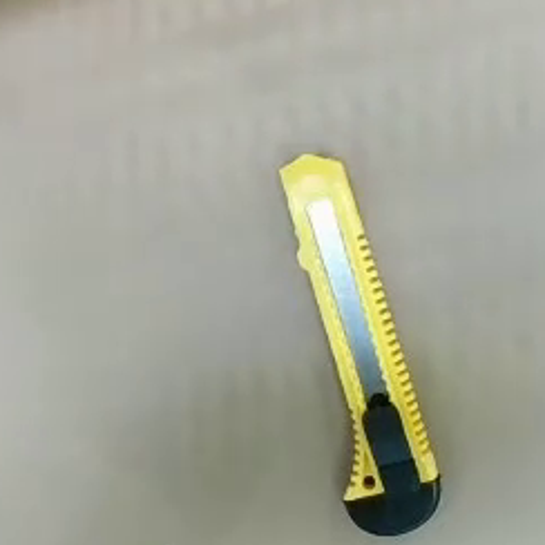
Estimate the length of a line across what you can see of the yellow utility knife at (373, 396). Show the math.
Physical span ≈ 14.1 cm
Endpoints: (327, 159), (400, 532)
Span in the image = √((400 - 327)² + (532 - 159)²) = 380 px
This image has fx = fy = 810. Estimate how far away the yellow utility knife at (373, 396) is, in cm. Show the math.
Distance from the camera = focal length × physical span / span in the image = 810 × 14.1 / 380 = 30.1 cm
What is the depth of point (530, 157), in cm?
28.0
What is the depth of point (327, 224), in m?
0.283
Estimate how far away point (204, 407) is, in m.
0.305
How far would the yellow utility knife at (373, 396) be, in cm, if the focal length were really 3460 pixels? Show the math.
Distance from the camera = focal length × physical span / span in the image = 3460 × 14.1 / 380 = 128.4 cm
